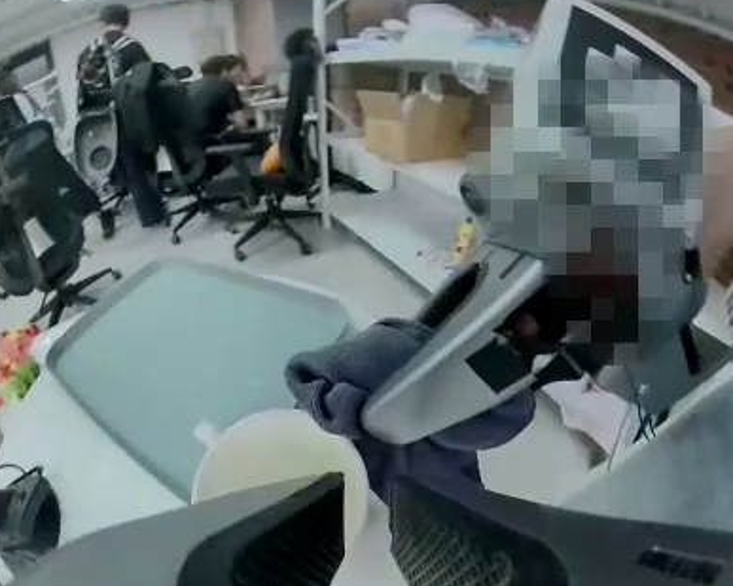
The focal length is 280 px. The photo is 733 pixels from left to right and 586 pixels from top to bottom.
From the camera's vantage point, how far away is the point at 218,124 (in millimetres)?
1760

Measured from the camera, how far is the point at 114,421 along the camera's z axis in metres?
0.20

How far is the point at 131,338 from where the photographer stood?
28.7 cm

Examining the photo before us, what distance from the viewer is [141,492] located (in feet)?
0.53

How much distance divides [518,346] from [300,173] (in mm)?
1515

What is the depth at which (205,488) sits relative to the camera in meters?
0.11

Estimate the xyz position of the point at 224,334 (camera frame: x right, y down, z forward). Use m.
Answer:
(-0.157, 0.043, 0.295)

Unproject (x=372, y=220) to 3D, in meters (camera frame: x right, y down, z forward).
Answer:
(0.032, -0.419, 1.659)

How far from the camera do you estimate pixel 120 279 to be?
4.776 feet

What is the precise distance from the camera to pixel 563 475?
2.338ft

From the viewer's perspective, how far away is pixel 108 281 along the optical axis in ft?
4.72

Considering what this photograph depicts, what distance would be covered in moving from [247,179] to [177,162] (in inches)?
24.91

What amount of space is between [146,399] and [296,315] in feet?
0.59

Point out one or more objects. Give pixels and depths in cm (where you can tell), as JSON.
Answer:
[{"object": "mug", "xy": [260, 457]}, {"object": "cloth", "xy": [366, 374], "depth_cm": 13.4}]

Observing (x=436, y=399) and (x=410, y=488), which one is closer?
(x=410, y=488)

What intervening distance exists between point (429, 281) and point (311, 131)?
3.809ft

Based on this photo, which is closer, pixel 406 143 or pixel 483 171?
pixel 483 171

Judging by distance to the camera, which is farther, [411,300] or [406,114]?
[411,300]
